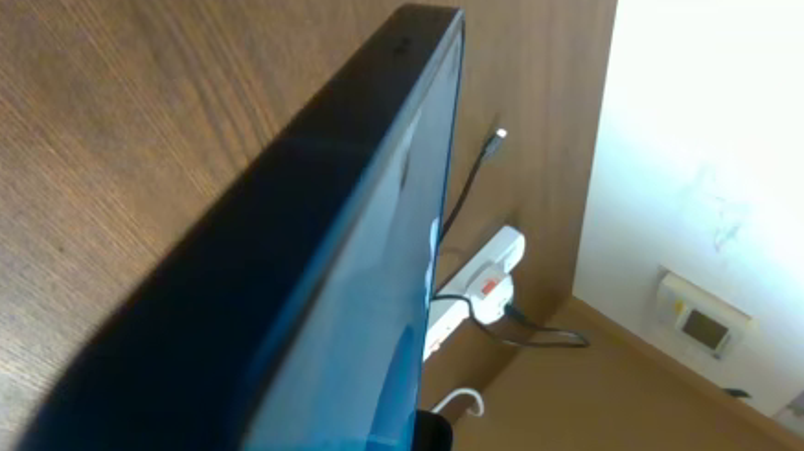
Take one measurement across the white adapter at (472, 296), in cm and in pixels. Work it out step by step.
Actual size ≈ 6.9 cm
Edges: (453, 277), (496, 319)
Size in pixels = √((496 - 453)² + (319 - 277)²) = 60 px
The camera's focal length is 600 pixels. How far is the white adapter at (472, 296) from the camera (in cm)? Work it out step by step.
Depth = focal length · actual size / size in pixels = 600 · 6.9 / 60 = 69.0 cm
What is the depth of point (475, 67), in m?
0.476
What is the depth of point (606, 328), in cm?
107.4
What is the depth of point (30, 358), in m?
0.335
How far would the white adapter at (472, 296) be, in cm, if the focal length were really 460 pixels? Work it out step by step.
Depth = focal length · actual size / size in pixels = 460 · 6.9 / 60 = 52.9 cm
